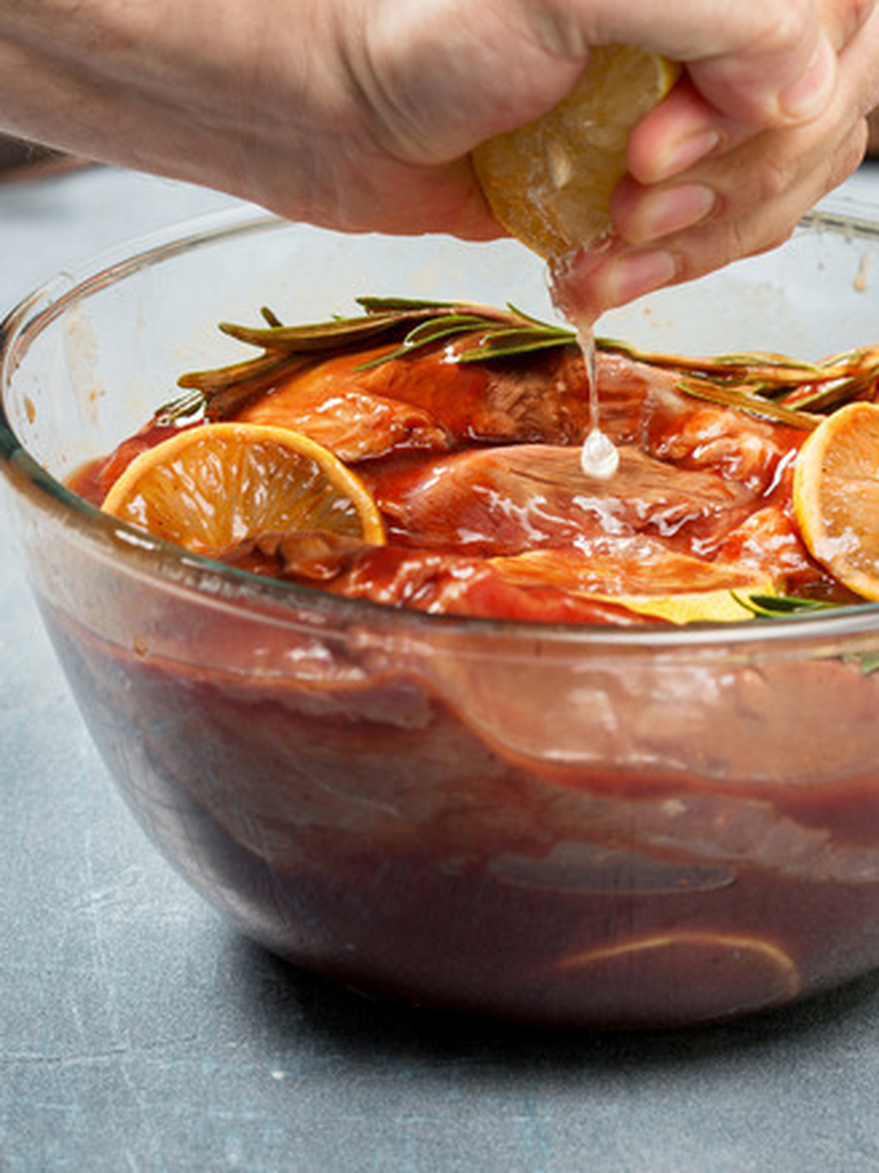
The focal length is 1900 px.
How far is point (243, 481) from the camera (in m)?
1.72
